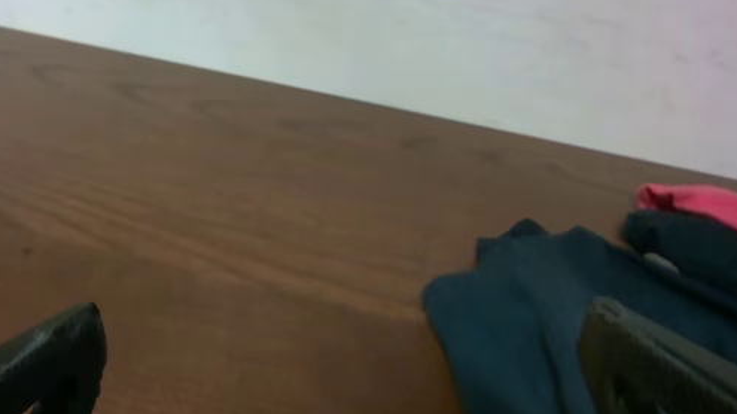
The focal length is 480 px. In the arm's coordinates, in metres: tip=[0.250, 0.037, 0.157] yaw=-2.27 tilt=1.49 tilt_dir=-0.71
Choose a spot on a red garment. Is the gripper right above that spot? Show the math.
Red garment: pixel (730, 213)
Going straight down, the gripper lands: below the image
Gap right in the image ≈ 0.322 m
Gap up in the image ≈ 0.247 m
Image right, in the arm's axes = (cos(yaw), sin(yaw)) = (cos(-2.27), sin(-2.27)) = (-0.644, -0.765)
Image up, in the arm's axes = (-sin(yaw), cos(yaw)) = (0.765, -0.644)
Move = gap right × image right + gap up × image up = 0.322 × (-0.644, -0.765) + 0.247 × (0.765, -0.644) = (-0.018, -0.405) m
Target = tip + move = (0.250, 0.037) + (-0.018, -0.405) = (0.232, -0.368) m
Distance to move = √((-0.018)² + (-0.405)²) = 0.405 m
Lined up (within 0.02 m)? 0.405 ≥ 0.02, so no
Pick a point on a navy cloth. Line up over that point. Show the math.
Navy cloth: pixel (536, 331)
Going straight down, the gripper lands: below the image
Gap right in the image ≈ 0.124 m
Gap up in the image ≈ 0.123 m
Image right, in the arm's axes = (cos(yaw), sin(yaw)) = (cos(-2.27), sin(-2.27)) = (-0.644, -0.765)
Image up, in the arm's axes = (-sin(yaw), cos(yaw)) = (0.765, -0.644)
Move = gap right × image right + gap up × image up = 0.124 × (-0.644, -0.765) + 0.123 × (0.765, -0.644) = (0.014, -0.174) m
Target = tip + move = (0.250, 0.037) + (0.014, -0.174) = (0.264, -0.137) m
Distance to move = √(0.014² + (-0.174)²) = 0.175 m
Lined up to begin with (within 0.02 m)? 0.175 ≥ 0.02, so no
